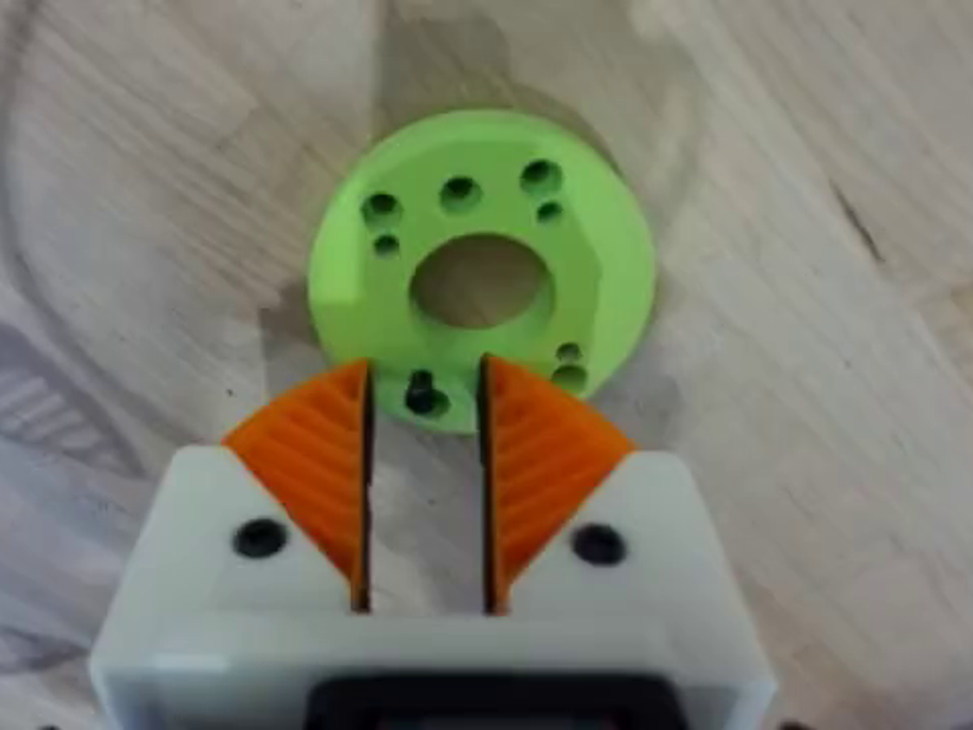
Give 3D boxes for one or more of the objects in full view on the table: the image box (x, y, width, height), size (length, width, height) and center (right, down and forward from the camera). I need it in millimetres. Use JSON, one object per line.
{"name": "green plastic disc", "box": [308, 110, 347, 322], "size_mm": [85, 80, 24], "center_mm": [-3, -26, 194]}

